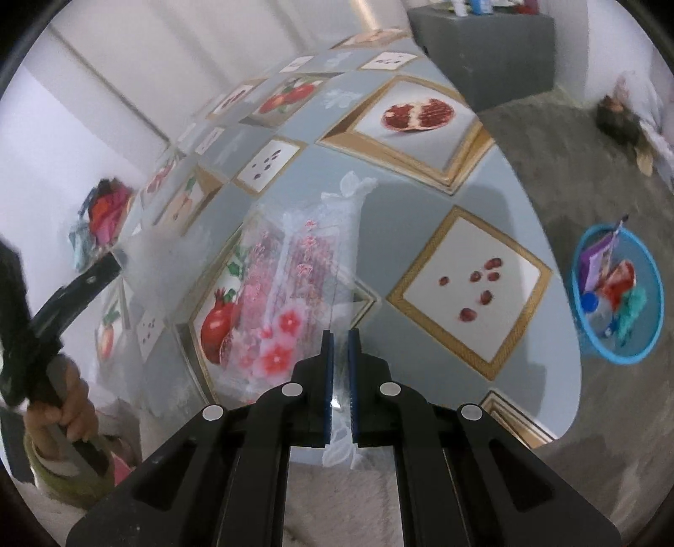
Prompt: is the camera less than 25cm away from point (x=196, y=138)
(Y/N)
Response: N

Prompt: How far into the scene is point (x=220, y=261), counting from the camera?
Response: roughly 19cm

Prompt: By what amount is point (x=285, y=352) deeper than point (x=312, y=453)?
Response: roughly 3cm

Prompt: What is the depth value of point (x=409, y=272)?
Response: roughly 13cm

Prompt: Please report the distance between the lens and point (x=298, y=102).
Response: roughly 26cm

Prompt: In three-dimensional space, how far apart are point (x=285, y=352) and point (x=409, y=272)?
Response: roughly 8cm

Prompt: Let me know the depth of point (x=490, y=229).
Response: roughly 12cm

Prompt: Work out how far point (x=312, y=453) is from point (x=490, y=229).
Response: roughly 15cm

